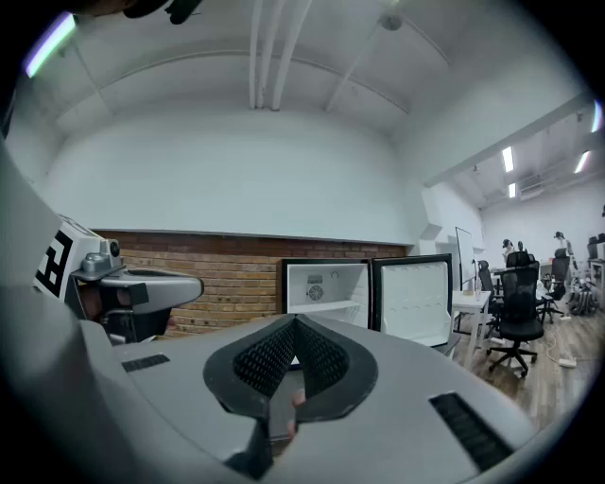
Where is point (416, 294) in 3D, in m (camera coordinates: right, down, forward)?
(0.529, 0.239, 0.530)

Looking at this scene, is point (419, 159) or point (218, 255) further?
point (419, 159)

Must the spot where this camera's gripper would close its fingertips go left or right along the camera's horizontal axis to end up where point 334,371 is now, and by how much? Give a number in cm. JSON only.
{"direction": "right", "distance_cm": 2.4}

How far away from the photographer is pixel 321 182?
1169 millimetres

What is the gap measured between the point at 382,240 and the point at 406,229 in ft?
1.531

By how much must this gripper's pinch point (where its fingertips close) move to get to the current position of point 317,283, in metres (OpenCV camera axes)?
(0.097, 0.177, 0.679)

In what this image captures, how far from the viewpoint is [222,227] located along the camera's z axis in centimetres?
88.5

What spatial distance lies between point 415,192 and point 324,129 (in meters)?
1.316

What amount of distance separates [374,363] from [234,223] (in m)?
1.010

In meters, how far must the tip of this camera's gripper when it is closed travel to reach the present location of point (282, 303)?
0.461

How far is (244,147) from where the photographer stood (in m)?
1.025

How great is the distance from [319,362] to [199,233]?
1095 millimetres

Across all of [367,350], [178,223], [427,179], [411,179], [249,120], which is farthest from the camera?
[411,179]

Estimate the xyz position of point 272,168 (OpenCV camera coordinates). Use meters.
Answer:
(-0.230, -0.594, 1.061)

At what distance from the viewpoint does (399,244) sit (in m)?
1.388

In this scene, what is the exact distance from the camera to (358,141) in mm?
1458

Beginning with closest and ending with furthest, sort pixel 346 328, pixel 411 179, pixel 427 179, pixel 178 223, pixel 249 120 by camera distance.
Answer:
1. pixel 346 328
2. pixel 178 223
3. pixel 249 120
4. pixel 427 179
5. pixel 411 179

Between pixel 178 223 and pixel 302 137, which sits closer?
pixel 178 223

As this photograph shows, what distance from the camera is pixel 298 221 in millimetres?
1044

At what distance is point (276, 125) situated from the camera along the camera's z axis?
1156 mm

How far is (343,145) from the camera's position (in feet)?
4.450

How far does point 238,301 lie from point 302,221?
75.5 cm

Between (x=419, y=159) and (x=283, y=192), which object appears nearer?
(x=283, y=192)

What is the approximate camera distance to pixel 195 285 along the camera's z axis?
0.420 feet

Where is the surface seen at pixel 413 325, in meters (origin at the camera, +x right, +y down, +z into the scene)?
(0.518, 0.385, 0.502)

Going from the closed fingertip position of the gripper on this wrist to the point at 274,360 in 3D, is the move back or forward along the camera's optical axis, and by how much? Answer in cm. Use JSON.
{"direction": "back", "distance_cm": 3.4}

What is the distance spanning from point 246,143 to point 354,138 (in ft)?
4.153
